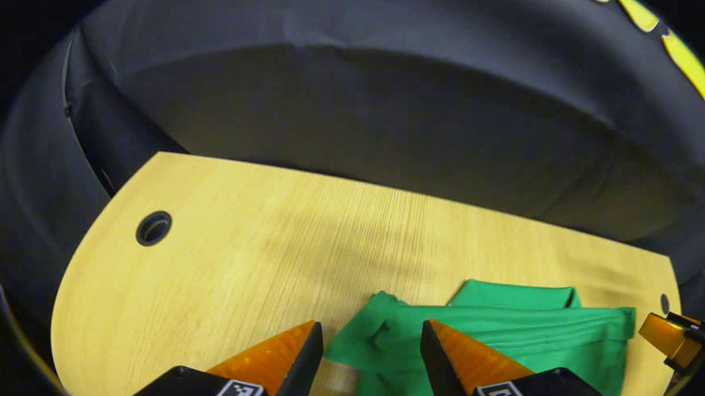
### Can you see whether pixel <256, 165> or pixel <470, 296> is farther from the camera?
Pixel <256, 165>

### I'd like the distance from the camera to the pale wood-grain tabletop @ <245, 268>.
21.6 centimeters

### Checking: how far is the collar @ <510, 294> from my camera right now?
18.9 centimeters

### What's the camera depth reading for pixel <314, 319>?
18.5 centimeters

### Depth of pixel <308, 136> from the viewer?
27.1 centimeters

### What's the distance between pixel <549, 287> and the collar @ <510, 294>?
5.7 centimeters

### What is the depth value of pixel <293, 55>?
19.5 centimeters

